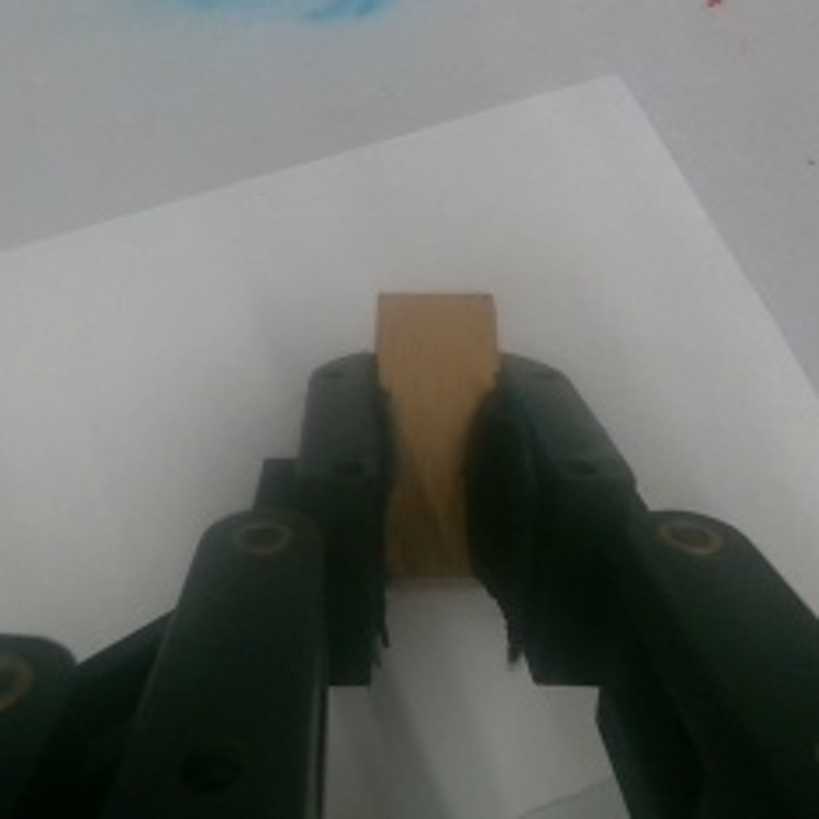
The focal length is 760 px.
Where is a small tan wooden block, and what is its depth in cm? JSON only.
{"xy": [435, 351], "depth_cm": 9.6}
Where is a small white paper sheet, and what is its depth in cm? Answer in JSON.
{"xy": [64, 414], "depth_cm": 11.0}
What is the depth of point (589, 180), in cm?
13.1
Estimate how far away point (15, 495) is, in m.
0.106
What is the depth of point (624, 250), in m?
0.128
